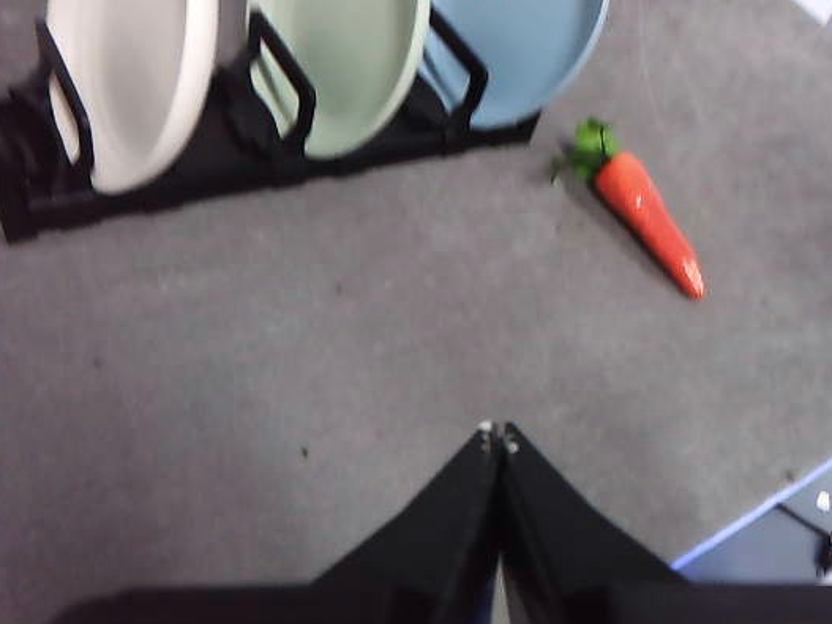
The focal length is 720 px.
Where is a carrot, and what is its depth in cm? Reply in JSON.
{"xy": [621, 179], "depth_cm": 59.0}
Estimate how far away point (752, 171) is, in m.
0.711
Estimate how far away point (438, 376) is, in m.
0.455
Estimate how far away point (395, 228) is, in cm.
52.5
